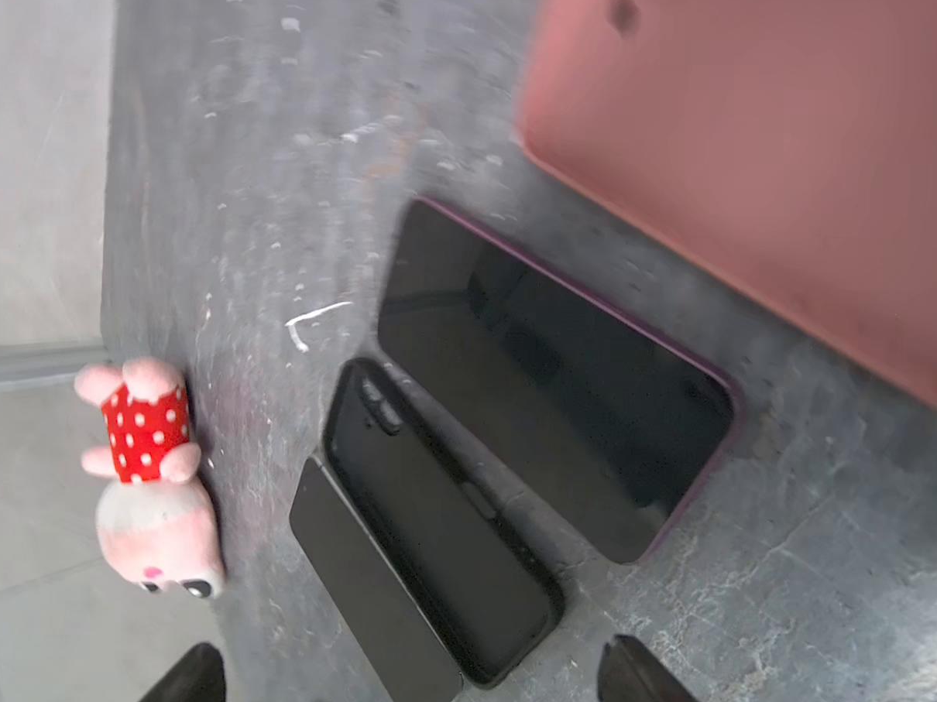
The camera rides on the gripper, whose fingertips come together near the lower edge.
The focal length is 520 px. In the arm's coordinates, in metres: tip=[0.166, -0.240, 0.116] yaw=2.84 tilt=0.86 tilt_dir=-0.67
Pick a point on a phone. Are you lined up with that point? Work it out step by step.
Phone: pixel (605, 413)
Going straight down, the gripper lands at: (661, 502)
Offset right in the image ~ -0.020 m
Offset up in the image ~ 0.025 m
Image right, in the arm's axes = (cos(yaw), sin(yaw)) = (cos(2.84), sin(2.84)) = (-0.955, 0.297)
Image up, in the arm's axes = (-sin(yaw), cos(yaw)) = (-0.297, -0.955)
Move = offset right * image right + offset up * image up = -0.020 * (-0.955, 0.297) + 0.025 * (-0.297, -0.955) = (0.012, -0.030) m
Goal = tip + move = (0.166, -0.240) + (0.012, -0.030) = (0.178, -0.270) m
Length of the move = sqrt(0.012**2 + (-0.030)**2) = 0.032 m
Lined up (within 0.02 m)? 0.032 >= 0.02, so no
